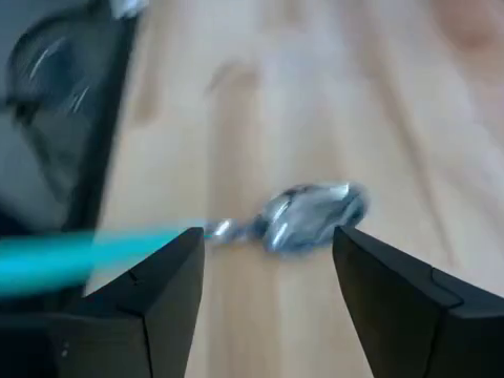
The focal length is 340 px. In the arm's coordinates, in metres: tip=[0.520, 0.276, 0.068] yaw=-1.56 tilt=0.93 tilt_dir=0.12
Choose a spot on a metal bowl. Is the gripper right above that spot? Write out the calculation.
Metal bowl: pixel (314, 214)
Going straight down, the gripper lands at: (286, 298)
Gap right in the picture ≈ 0.017 m
Gap up in the picture ≈ 0.041 m
Picture right, in the arm's axes = (cos(yaw), sin(yaw)) = (cos(-1.56), sin(-1.56)) = (0.011, -1.000)
Picture up, in the arm's axes = (-sin(yaw), cos(yaw)) = (1.000, 0.011)
Move = gap right × picture right + gap up × picture up = 0.017 × (0.011, -1.000) + 0.041 × (1.000, 0.011) = (0.041, -0.017) m
Goal = tip + move = (0.520, 0.276) + (0.041, -0.017) = (0.561, 0.259) m
Length of the move = √(0.041² + (-0.017)²) = 0.044 m
Lined up (within 0.02 m)? 0.044 ≥ 0.02, so no
